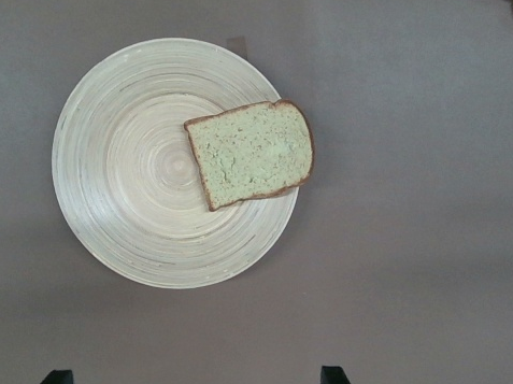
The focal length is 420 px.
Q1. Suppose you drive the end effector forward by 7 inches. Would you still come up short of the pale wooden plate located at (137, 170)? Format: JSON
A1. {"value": true}

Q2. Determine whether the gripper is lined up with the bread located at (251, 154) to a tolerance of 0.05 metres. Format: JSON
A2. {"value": false}

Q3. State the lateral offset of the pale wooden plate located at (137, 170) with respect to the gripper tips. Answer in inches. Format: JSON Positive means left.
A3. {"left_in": 4.1}

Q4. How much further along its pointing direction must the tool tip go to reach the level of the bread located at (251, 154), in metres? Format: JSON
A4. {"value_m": 0.342}

